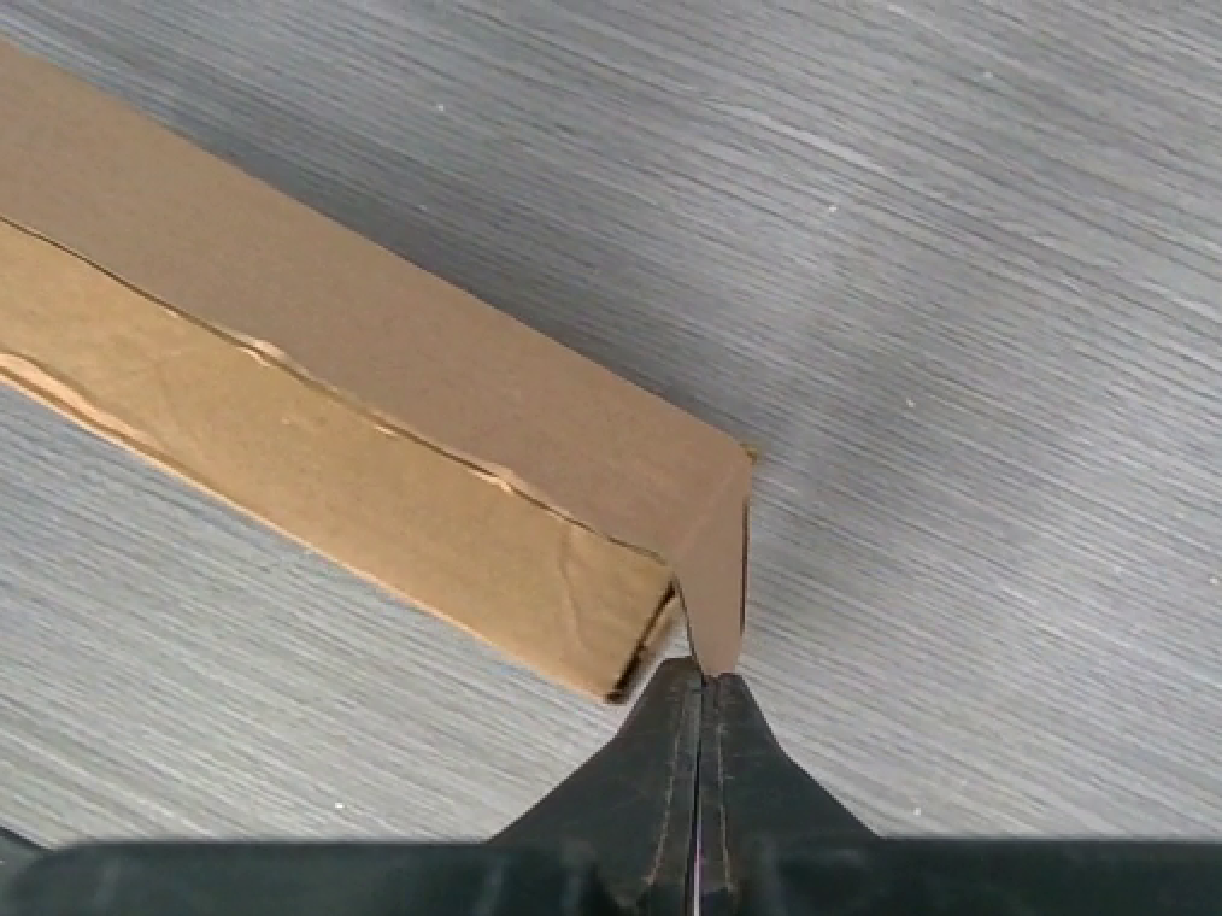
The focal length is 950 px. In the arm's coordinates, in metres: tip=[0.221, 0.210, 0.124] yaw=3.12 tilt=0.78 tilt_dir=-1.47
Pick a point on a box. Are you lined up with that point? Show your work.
Box: at (131, 283)
Going straight down, the gripper lands at: (753, 602)
Offset right in the image ~ -0.084 m
Offset up in the image ~ 0.062 m
Image right, in the arm's axes = (cos(yaw), sin(yaw)) = (cos(3.12), sin(3.12)) = (-1.000, 0.022)
Image up, in the arm's axes = (-sin(yaw), cos(yaw)) = (-0.022, -1.000)
Move = offset right * image right + offset up * image up = -0.084 * (-1.000, 0.022) + 0.062 * (-0.022, -1.000) = (0.083, -0.064) m
Target = tip + move = (0.221, 0.210) + (0.083, -0.064) = (0.304, 0.146) m
Length of the move = sqrt(0.083**2 + (-0.064)**2) = 0.105 m
Lined up (within 0.02 m)? 0.105 >= 0.02, so no
